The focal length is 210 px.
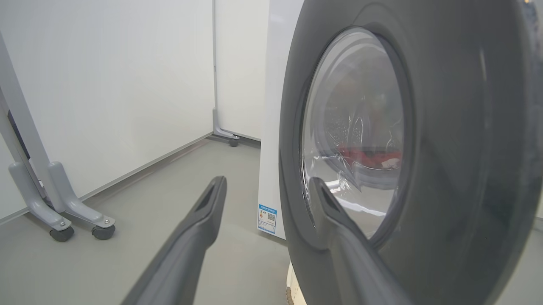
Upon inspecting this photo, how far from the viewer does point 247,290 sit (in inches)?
20.72

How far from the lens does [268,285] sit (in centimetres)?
54.0

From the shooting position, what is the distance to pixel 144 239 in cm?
61.9

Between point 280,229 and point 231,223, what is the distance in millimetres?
188

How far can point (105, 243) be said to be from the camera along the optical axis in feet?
1.93

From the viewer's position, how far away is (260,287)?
534 mm

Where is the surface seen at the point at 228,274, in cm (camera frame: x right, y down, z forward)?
(-11.5, 34.4, 55.7)

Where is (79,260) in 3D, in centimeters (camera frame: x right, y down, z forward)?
(-51.3, 30.4, 53.3)

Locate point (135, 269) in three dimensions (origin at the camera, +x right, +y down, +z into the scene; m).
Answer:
(-0.355, 0.322, 0.534)

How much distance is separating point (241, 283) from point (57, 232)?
54.3 centimetres

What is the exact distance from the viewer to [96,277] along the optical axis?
50.2cm

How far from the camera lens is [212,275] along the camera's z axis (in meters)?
0.55

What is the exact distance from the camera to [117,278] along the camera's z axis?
19.97 inches

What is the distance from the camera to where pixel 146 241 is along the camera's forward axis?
61.5 centimetres
